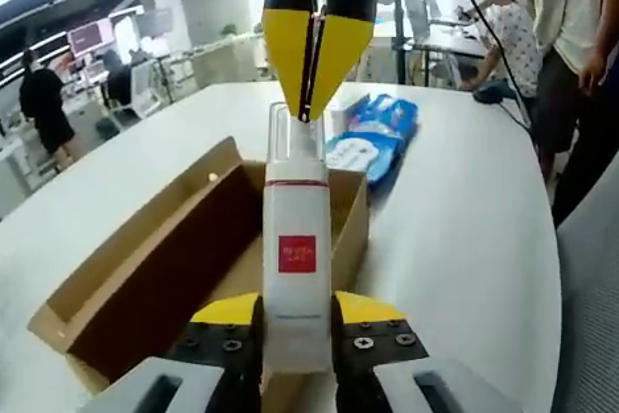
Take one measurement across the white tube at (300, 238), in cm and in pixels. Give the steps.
Physical size ~ 2.7 cm
Edge pixels: (264, 238), (329, 238)
Apparent size = 329 - 264 = 65 px
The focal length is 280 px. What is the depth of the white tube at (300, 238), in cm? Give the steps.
Depth = focal length * physical size / apparent size = 280 * 2.7 / 65 = 11.6 cm
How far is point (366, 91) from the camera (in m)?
0.755
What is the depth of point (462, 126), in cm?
50.9
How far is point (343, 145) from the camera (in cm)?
43.1
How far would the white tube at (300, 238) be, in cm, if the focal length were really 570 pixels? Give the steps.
Depth = focal length * physical size / apparent size = 570 * 2.7 / 65 = 23.7 cm
